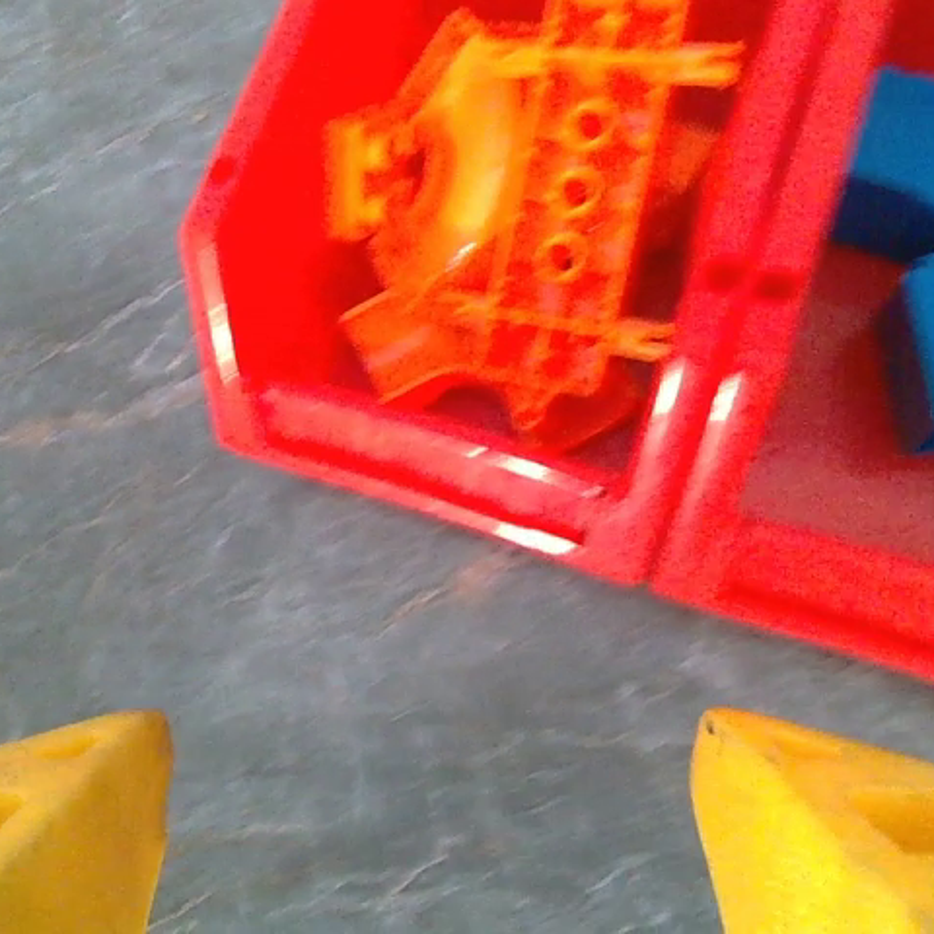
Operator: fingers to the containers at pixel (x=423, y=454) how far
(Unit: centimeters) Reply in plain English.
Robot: From the fingertips, the distance to the containers at pixel (x=423, y=454) comes to 10.1 centimeters.
